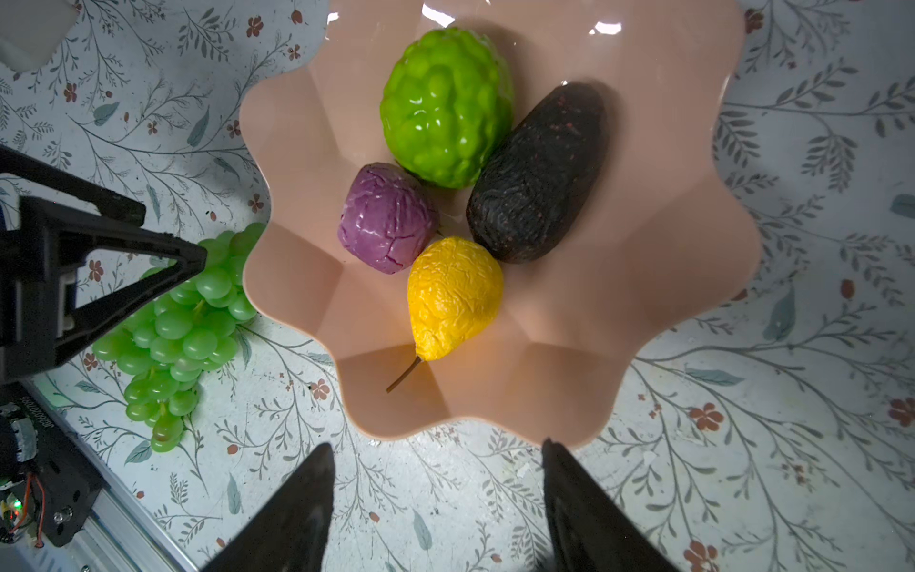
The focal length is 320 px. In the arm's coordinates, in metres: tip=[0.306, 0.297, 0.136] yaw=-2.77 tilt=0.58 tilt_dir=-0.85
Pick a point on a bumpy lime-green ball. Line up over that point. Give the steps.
Bumpy lime-green ball: at (449, 94)
Spot straight below the gripper: (471, 390)
Error right in the image ≈ -0.003 m
Error up in the image ≈ 0.131 m
Image right, in the arm's axes = (cos(yaw), sin(yaw)) = (cos(-2.77), sin(-2.77)) = (-0.932, -0.363)
Image up, in the arm's axes = (-sin(yaw), cos(yaw)) = (0.363, -0.932)
Move = error right × image right + error up × image up = -0.003 × (-0.932, -0.363) + 0.131 × (0.363, -0.932) = (0.050, -0.121) m
Goal = tip + move = (0.306, 0.297) + (0.050, -0.121) = (0.356, 0.176) m
Distance to move = √(0.050² + (-0.121)²) = 0.131 m
Lined up already (within 0.02 m)? 0.131 ≥ 0.02, so no
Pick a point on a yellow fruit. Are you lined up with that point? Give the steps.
Yellow fruit: at (455, 284)
Spot straight below the gripper: (471, 390)
Error right in the image ≈ -0.004 m
Error up in the image ≈ 0.052 m
Image right, in the arm's axes = (cos(yaw), sin(yaw)) = (cos(-2.77), sin(-2.77)) = (-0.932, -0.363)
Image up, in the arm's axes = (-sin(yaw), cos(yaw)) = (0.363, -0.932)
Move = error right × image right + error up × image up = -0.004 × (-0.932, -0.363) + 0.052 × (0.363, -0.932) = (0.023, -0.047) m
Goal = tip + move = (0.306, 0.297) + (0.023, -0.047) = (0.329, 0.250) m
Distance to move = √(0.023² + (-0.047)²) = 0.052 m
Lined up (within 0.02 m)? 0.052 ≥ 0.02, so no
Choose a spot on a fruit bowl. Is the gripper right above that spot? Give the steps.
Fruit bowl: at (655, 255)
Spot straight below the gripper: (471, 390)
Error right in the image ≈ 0.091 m
Error up in the image ≈ 0.065 m
Image right, in the arm's axes = (cos(yaw), sin(yaw)) = (cos(-2.77), sin(-2.77)) = (-0.932, -0.363)
Image up, in the arm's axes = (-sin(yaw), cos(yaw)) = (0.363, -0.932)
Move = error right × image right + error up × image up = 0.091 × (-0.932, -0.363) + 0.065 × (0.363, -0.932) = (-0.061, -0.094) m
Goal = tip + move = (0.306, 0.297) + (-0.061, -0.094) = (0.245, 0.203) m
Distance to move = √((-0.061)² + (-0.094)²) = 0.112 m
Lined up (within 0.02 m)? 0.112 ≥ 0.02, so no
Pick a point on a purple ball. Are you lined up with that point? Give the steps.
Purple ball: at (389, 221)
Spot straight below the gripper: (471, 390)
Error right in the image ≈ -0.038 m
Error up in the image ≈ 0.082 m
Image right, in the arm's axes = (cos(yaw), sin(yaw)) = (cos(-2.77), sin(-2.77)) = (-0.932, -0.363)
Image up, in the arm's axes = (-sin(yaw), cos(yaw)) = (0.363, -0.932)
Move = error right × image right + error up × image up = -0.038 × (-0.932, -0.363) + 0.082 × (0.363, -0.932) = (0.065, -0.063) m
Goal = tip + move = (0.306, 0.297) + (0.065, -0.063) = (0.371, 0.234) m
Distance to move = √(0.065² + (-0.063)²) = 0.091 m
Lined up (within 0.02 m)? 0.091 ≥ 0.02, so no
